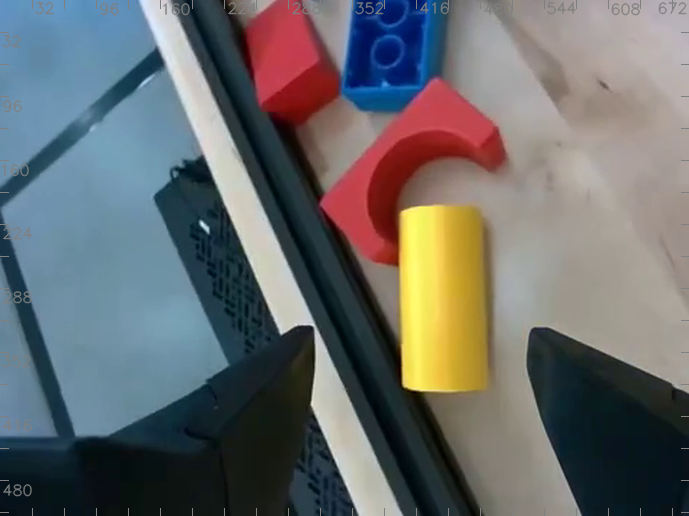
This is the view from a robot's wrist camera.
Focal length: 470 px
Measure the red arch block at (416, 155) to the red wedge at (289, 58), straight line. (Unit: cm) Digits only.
6.6

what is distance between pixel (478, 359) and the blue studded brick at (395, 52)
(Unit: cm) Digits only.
11.6

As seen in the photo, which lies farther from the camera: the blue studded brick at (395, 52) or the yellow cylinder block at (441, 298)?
blue studded brick

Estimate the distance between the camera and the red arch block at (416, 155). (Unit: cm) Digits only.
17.0

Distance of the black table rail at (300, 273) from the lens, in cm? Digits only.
18.0

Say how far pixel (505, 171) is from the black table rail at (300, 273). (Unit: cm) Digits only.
8.6

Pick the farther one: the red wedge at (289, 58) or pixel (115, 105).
pixel (115, 105)

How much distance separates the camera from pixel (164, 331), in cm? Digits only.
133.2

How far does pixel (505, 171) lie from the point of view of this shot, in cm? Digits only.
16.9

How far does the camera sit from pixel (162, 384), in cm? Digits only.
131.9

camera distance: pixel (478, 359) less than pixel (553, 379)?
nope

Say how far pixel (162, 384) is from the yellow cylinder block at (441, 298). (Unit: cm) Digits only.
133.1

